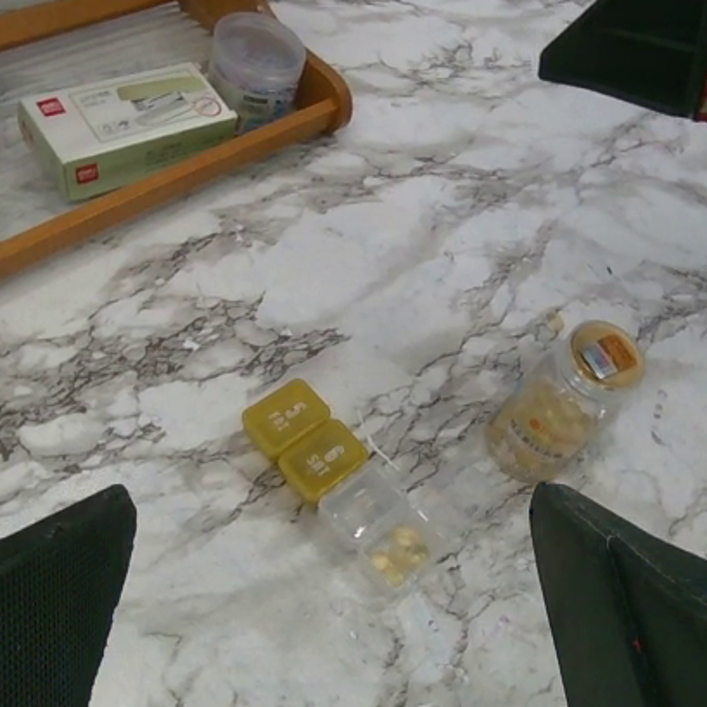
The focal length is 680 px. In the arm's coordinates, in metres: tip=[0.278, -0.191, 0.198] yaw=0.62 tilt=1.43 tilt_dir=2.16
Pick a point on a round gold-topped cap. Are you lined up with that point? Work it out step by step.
Round gold-topped cap: pixel (607, 355)
Where the gripper would land if lowered straight down: (259, 667)
Offset right in the image ≈ 0.142 m
Offset up in the image ≈ 0.123 m
Image right, in the arm's axes = (cos(yaw), sin(yaw)) = (cos(0.62), sin(0.62)) = (0.814, 0.581)
Image up, in the arm's axes = (-sin(yaw), cos(yaw)) = (-0.581, 0.814)
Move = offset right · image right + offset up · image up = 0.142 · (0.814, 0.581) + 0.123 · (-0.581, 0.814) = (0.044, 0.183) m
Target = tip + move = (0.278, -0.191) + (0.044, 0.183) = (0.322, -0.008) m
Length of the move = √(0.044² + 0.183²) = 0.188 m
Lined up (within 0.02 m)? 0.188 ≥ 0.02, so no
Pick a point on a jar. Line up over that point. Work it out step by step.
Jar: pixel (573, 393)
Where the gripper would land if lowered straight down: (259, 667)
Offset right in the image ≈ 0.130 m
Offset up in the image ≈ 0.110 m
Image right, in the arm's axes = (cos(yaw), sin(yaw)) = (cos(0.62), sin(0.62)) = (0.814, 0.581)
Image up, in the arm's axes = (-sin(yaw), cos(yaw)) = (-0.581, 0.814)
Move = offset right · image right + offset up · image up = 0.130 · (0.814, 0.581) + 0.110 · (-0.581, 0.814) = (0.042, 0.165) m
Target = tip + move = (0.278, -0.191) + (0.042, 0.165) = (0.320, -0.026) m
Length of the move = √(0.042² + 0.165²) = 0.170 m
Already lined up (within 0.02 m)? 0.170 ≥ 0.02, so no
